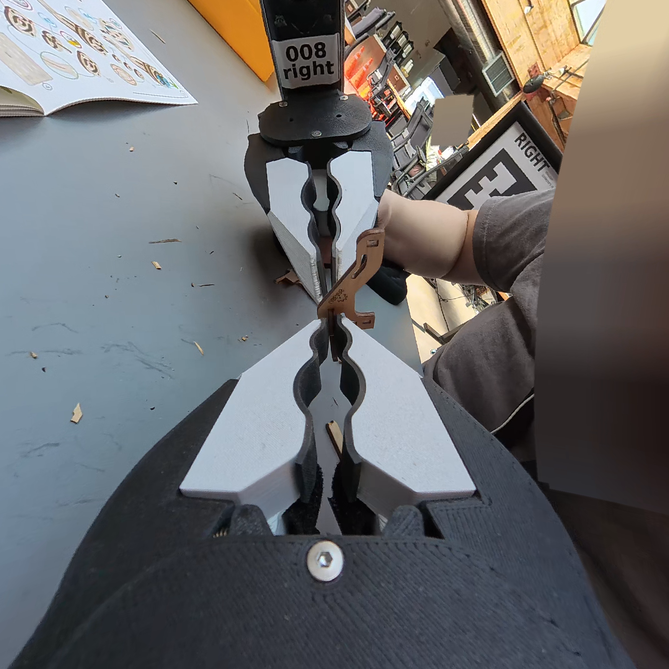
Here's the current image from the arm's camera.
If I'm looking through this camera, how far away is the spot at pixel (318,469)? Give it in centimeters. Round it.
16 cm
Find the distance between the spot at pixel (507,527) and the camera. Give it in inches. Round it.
2 in
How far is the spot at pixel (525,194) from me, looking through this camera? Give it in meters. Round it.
0.37 m
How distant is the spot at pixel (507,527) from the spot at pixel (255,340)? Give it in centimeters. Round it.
15 cm
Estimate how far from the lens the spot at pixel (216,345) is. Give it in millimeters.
160 mm
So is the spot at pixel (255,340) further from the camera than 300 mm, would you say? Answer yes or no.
no
